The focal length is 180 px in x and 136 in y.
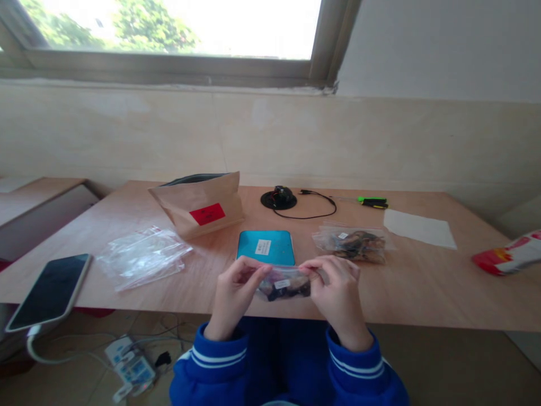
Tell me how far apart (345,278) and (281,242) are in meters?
0.214

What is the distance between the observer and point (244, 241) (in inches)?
17.22

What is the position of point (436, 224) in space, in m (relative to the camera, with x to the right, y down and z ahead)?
(0.498, 0.087, 0.543)

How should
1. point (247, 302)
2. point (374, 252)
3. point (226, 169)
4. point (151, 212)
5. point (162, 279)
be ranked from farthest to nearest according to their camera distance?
point (226, 169), point (151, 212), point (374, 252), point (162, 279), point (247, 302)

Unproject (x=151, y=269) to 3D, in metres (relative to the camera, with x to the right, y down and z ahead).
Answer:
(-0.254, 0.189, 0.380)

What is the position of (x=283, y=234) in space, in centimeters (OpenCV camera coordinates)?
(3.3, 10.5, 46.0)

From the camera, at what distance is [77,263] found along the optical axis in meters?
0.385

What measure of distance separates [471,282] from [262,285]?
45.5 cm

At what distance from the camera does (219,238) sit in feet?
1.569

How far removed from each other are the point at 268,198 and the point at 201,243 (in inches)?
10.98

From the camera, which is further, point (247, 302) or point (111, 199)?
point (111, 199)

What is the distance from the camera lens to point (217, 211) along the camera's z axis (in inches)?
16.20

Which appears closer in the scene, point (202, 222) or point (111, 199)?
point (202, 222)

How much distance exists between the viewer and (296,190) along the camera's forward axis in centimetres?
66.7

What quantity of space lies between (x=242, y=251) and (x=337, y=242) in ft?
0.722

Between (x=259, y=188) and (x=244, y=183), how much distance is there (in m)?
0.061

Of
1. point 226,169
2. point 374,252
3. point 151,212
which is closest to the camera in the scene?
point 374,252

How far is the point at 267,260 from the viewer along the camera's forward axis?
39.4 cm

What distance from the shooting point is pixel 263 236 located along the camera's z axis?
17.78 inches

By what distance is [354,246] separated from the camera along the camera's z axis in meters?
0.414

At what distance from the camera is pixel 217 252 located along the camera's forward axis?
0.440 meters

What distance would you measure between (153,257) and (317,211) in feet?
1.531
